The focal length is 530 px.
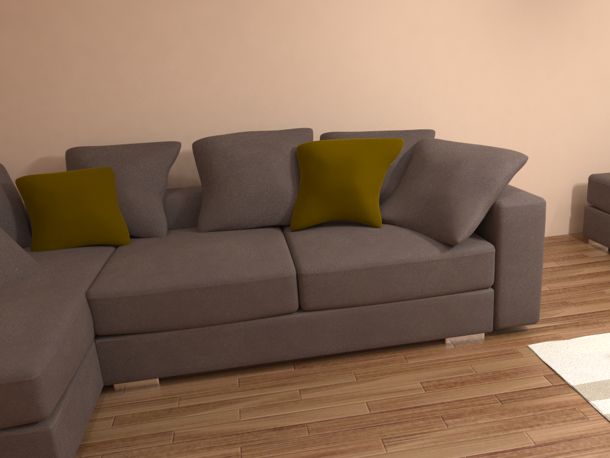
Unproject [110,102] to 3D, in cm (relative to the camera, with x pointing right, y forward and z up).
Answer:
(-132, 360, 86)

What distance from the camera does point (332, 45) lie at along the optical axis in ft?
12.1

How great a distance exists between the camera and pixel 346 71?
3751 mm

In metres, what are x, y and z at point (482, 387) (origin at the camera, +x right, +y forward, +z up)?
(0.82, 2.44, -0.73)

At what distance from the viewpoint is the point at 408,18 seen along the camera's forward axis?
3710mm

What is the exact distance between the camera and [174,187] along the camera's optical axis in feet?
12.5

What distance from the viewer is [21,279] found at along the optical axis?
8.47 feet

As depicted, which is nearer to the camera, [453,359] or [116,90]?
[453,359]

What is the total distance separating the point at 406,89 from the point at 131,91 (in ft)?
6.36

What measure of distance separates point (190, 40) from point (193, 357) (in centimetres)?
213

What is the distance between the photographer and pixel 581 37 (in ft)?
12.8

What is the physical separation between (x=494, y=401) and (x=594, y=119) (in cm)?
279

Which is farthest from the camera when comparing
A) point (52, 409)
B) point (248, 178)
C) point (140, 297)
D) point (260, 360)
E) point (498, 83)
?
point (498, 83)

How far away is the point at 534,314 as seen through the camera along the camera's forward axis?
9.26 feet

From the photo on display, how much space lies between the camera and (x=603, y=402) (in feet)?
7.42

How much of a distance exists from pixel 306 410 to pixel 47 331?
1.14 m

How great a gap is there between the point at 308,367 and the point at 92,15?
2617 mm

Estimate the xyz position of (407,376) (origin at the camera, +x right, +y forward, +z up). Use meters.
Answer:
(0.50, 2.57, -0.72)

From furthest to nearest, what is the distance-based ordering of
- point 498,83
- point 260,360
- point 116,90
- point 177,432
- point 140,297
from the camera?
point 498,83 → point 116,90 → point 260,360 → point 140,297 → point 177,432

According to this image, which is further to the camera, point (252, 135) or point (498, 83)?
point (498, 83)

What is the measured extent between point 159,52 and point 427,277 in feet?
7.60

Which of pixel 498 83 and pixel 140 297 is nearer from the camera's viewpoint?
pixel 140 297

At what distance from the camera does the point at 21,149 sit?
11.8 ft
